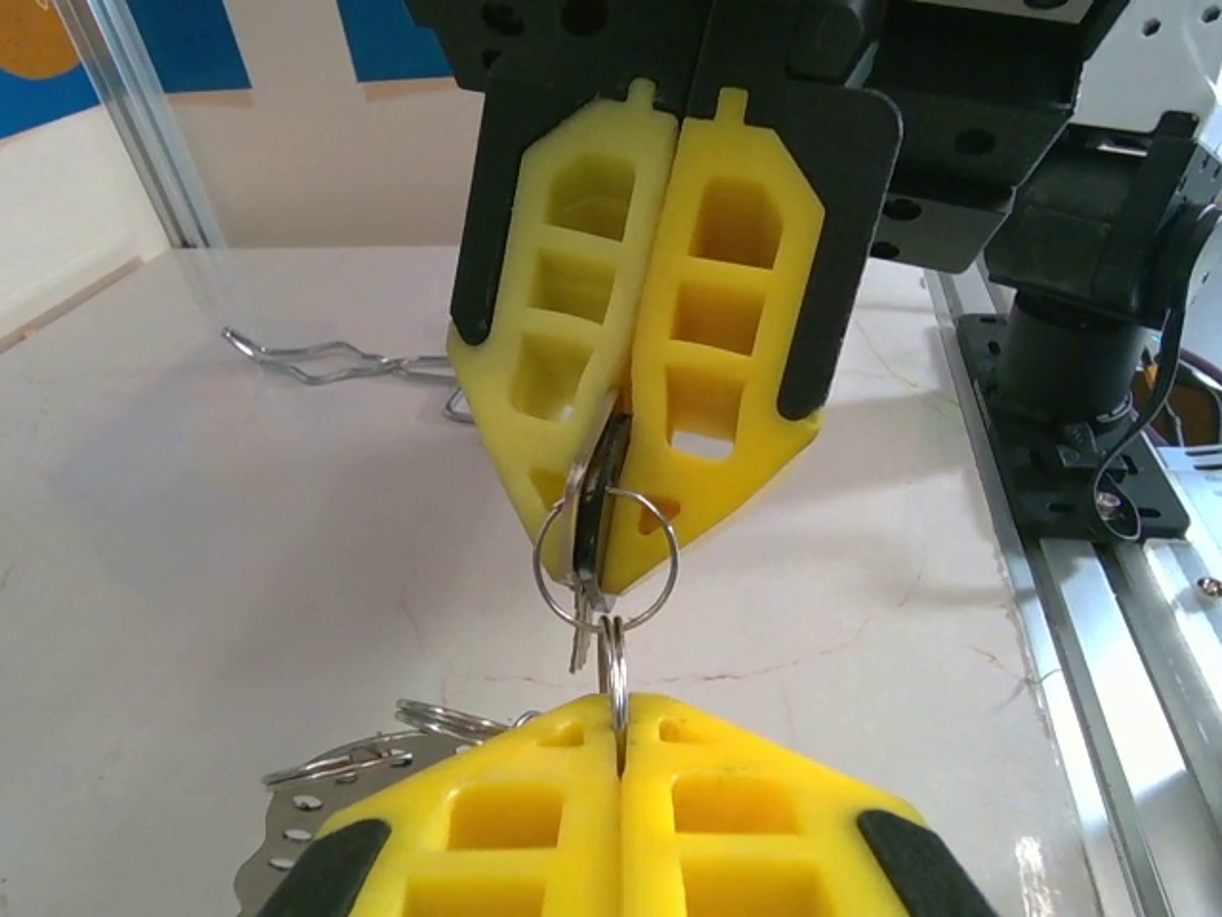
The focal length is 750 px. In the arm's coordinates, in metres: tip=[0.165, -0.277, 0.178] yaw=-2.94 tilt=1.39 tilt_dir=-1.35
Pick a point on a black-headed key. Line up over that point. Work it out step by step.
Black-headed key: at (600, 501)
Where the gripper would land: below the picture
Error right in the picture ≈ 0.000 m
Error up in the picture ≈ 0.019 m
Picture right, in the arm's axes = (cos(yaw), sin(yaw)) = (cos(-2.94), sin(-2.94)) = (-0.980, -0.200)
Picture up, in the arm's axes = (-sin(yaw), cos(yaw)) = (0.200, -0.980)
Move = error right * picture right + error up * picture up = 0.000 * (-0.980, -0.200) + 0.019 * (0.200, -0.980) = (0.004, -0.019) m
Target = tip + move = (0.165, -0.277) + (0.004, -0.019) = (0.169, -0.296) m
Distance to move = sqrt(0.004^2 + (-0.019)^2) = 0.019 m
Lined up before the move (within 0.02 m)? 0.019 < 0.02, so yes
